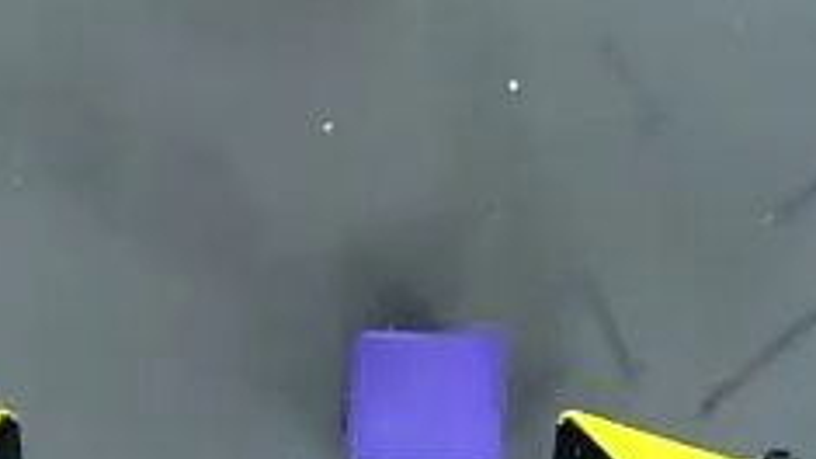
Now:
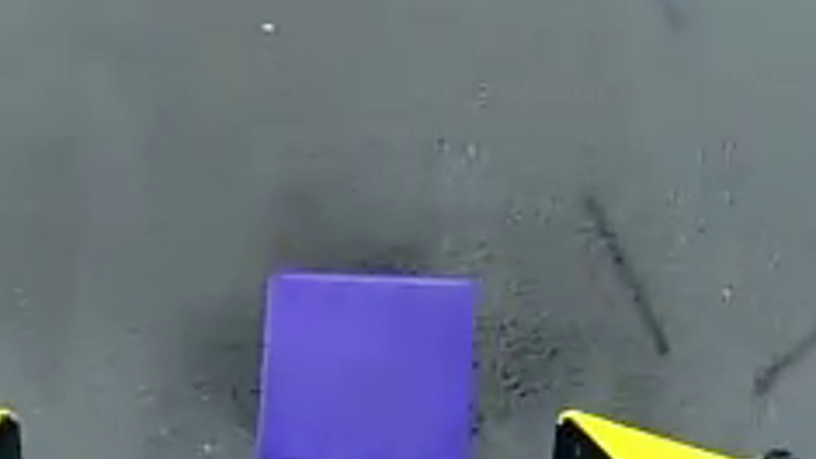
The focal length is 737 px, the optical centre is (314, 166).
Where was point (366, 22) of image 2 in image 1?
[405, 117]
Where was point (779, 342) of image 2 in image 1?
[725, 369]
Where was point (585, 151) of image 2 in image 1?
[574, 222]
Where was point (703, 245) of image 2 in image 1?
[665, 294]
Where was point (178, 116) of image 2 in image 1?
[258, 193]
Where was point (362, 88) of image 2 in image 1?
[403, 172]
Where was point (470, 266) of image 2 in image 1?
[486, 312]
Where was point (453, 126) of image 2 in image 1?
[473, 203]
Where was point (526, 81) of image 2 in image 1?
[530, 166]
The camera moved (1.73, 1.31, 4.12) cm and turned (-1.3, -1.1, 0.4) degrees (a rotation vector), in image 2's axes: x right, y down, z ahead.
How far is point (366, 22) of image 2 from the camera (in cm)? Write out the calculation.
In image 1: (405, 117)
Lens distortion: small
Without the rotation = (405, 117) rotated by (1.3, 1.1, -0.4) degrees = (419, 99)
Parallax in y = 99 - 22 = 77 px
Pixels from centre = 99 - 166 = -67 px
Depth = (focal length × move down - pixels from centre × move ahead) / parallax = (737 × 1.31 - (-67) × 4.12) / 77 = (965.47 - (-276.04)) / 77 = 1241.51 / 77 = 16.1 cm
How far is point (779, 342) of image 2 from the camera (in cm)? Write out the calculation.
In image 1: (725, 369)
Lens distortion: too large to triangulate
Estimated depth ≈ 12.9 cm
